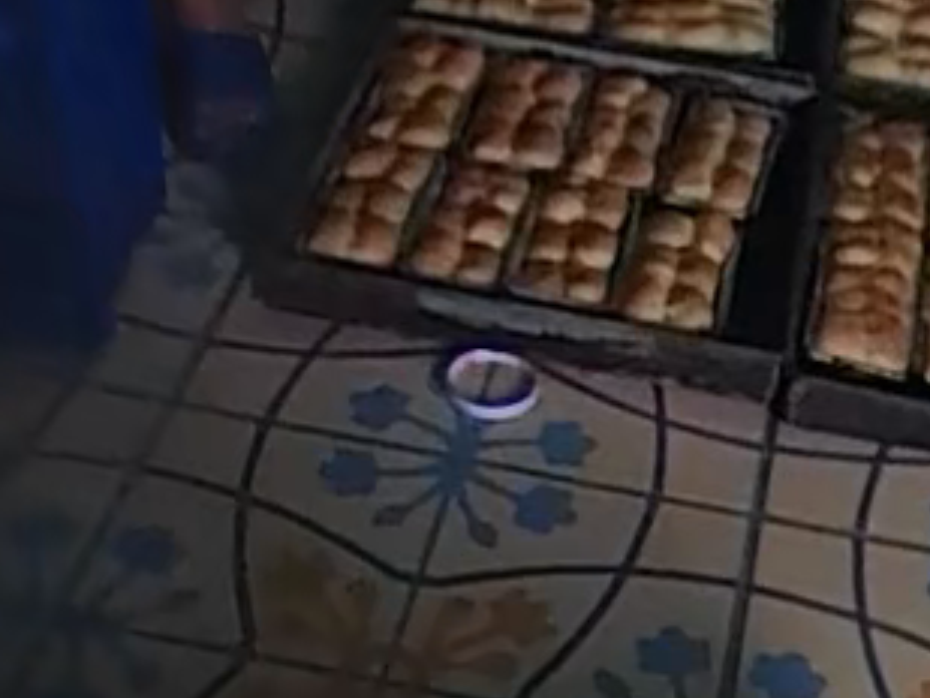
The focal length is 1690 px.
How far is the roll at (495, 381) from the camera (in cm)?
148.9
